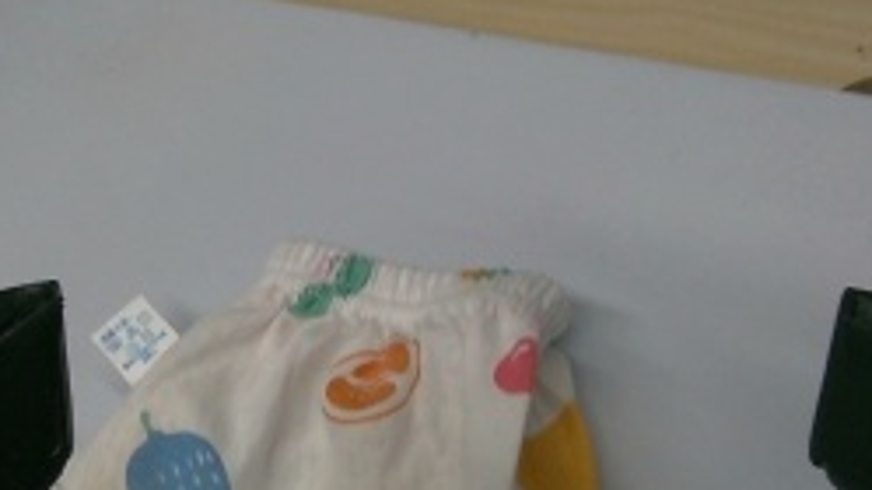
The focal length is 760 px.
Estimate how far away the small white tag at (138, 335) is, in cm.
25.3
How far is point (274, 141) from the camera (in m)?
0.306
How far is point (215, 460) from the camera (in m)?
0.186
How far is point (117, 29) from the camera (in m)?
0.418
